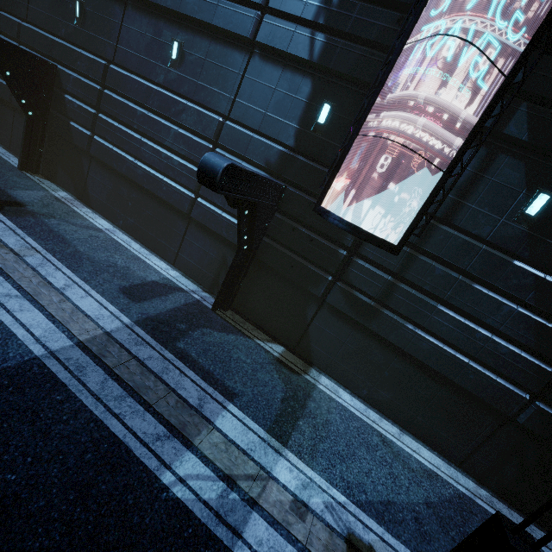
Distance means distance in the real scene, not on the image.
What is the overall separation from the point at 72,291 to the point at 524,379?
12300mm

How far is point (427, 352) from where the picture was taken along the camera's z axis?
8016 millimetres

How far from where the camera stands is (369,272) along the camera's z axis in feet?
27.2

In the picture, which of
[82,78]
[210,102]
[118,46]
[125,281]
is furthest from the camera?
[82,78]

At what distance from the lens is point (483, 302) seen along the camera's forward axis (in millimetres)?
7312

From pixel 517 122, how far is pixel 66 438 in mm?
11272

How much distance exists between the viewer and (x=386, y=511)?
600 centimetres

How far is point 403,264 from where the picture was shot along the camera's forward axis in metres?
7.92

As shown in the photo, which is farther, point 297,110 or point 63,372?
point 297,110

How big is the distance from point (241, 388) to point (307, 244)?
4.71 m

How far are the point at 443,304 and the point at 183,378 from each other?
731 centimetres

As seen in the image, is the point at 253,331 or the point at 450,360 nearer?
the point at 450,360

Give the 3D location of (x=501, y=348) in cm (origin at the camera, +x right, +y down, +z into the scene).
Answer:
(597, 193, 731)

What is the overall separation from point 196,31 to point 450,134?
9021 millimetres

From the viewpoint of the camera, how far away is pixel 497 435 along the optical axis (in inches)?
308

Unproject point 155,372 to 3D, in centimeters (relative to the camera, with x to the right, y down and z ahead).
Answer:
(-284, 227, 651)

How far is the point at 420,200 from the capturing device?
771 centimetres

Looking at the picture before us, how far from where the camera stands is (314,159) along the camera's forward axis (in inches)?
348

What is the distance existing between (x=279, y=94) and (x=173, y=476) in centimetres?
1022

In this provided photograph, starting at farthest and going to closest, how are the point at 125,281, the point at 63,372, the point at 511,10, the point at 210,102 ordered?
the point at 210,102 → the point at 125,281 → the point at 511,10 → the point at 63,372

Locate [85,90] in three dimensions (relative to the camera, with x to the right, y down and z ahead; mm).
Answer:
(-7994, -7813, 11602)

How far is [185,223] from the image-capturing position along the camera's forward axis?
1091 centimetres

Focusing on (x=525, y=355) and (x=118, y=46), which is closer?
(x=525, y=355)
